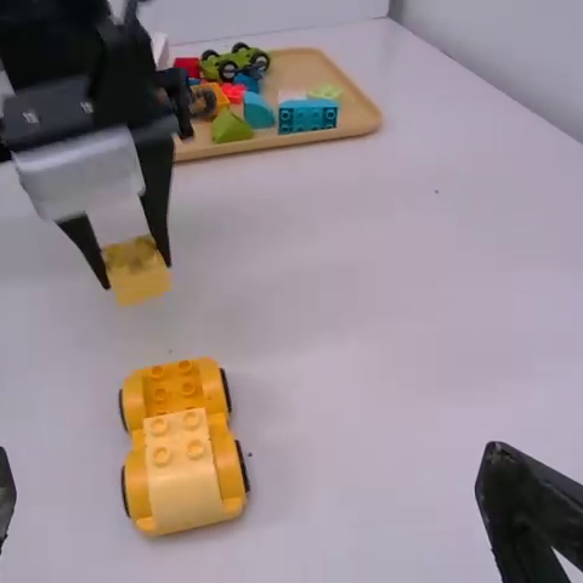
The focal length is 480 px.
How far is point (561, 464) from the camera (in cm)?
25.0
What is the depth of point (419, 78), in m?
0.623
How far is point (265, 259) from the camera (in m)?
0.382
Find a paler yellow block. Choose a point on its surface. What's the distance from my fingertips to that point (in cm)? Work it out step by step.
Where the fingertips would meet: at (246, 471), depth: about 9.5 cm
Paler yellow block: at (180, 468), depth: about 22.0 cm
Forward = object depth - fingertip depth = 22.0 - 9.5 = 12.5 cm
Right of the fingertips: about -3.0 cm
Down from the fingertips: about 4.4 cm
Total distance = sqrt(forward^2 + right^2 + down^2) = sqrt(12.5^2 + (-3.0)^2 + 4.4^2) = 13.6 cm
